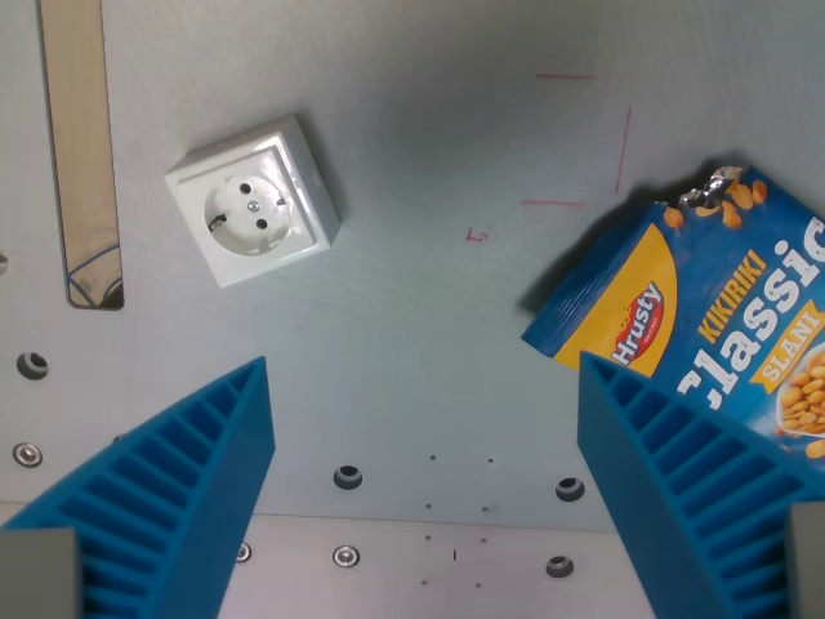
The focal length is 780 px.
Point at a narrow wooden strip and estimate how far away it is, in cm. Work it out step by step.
Position in the image: (81, 142)
Opposite edges: (52, 156), (112, 152)
Span in pixels = √((112 − 52)² + (156 − 152)²) = 60 px
Physical span ≈ 3.1 cm
Distance from the camera = focal length × physical span / span in pixels = 780 × 3.1 / 60 = 40.3 cm
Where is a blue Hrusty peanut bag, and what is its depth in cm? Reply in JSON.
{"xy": [703, 323], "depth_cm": 42.2}
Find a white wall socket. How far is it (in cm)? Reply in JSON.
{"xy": [253, 200], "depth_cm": 38.6}
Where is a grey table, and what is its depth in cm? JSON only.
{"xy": [426, 297], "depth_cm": 45.2}
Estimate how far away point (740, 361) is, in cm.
43.4
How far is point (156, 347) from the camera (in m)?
0.462
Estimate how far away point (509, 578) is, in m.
0.541
